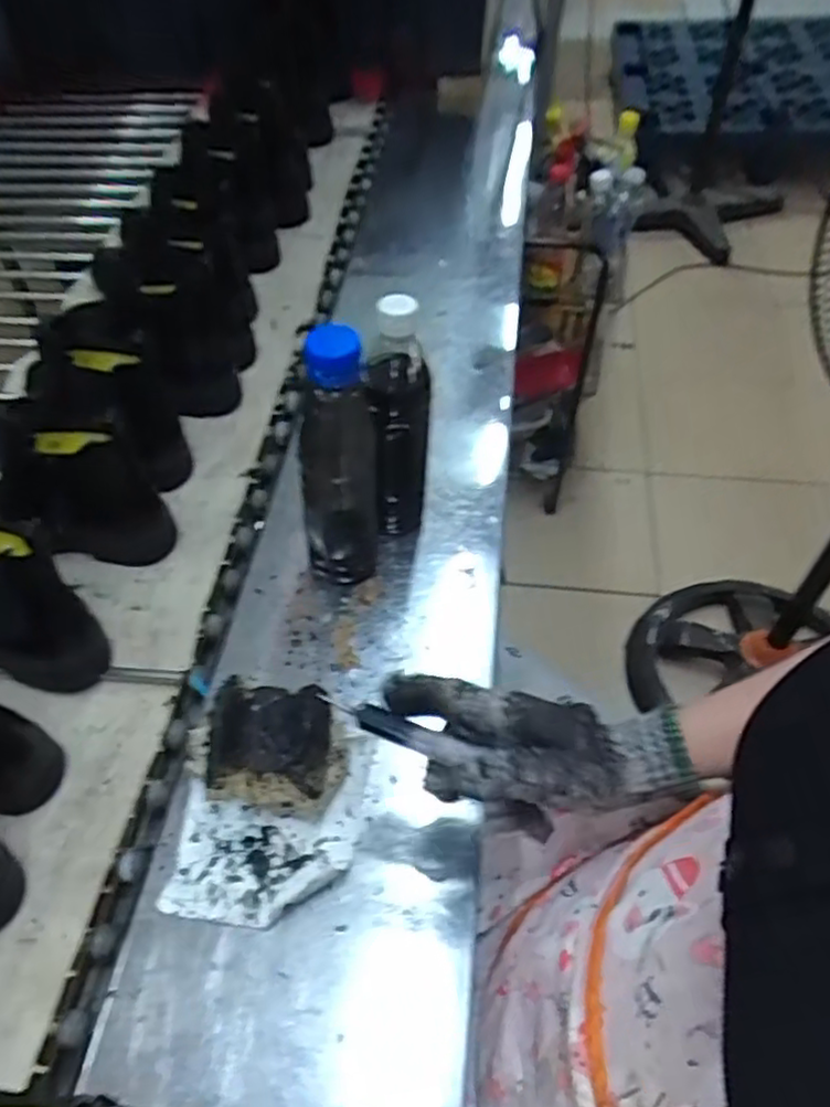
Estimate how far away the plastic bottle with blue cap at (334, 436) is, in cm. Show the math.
Endpoints: (333, 321), (343, 585)
Actual size ≈ 21.3 cm
Apparent size = √((343 - 333)² + (585 - 321)²) = 264 px
Focal length ≈ 750 px
Distance from the camera = focal length × actual size / apparent size = 750 × 21.3 / 264 = 60.5 cm
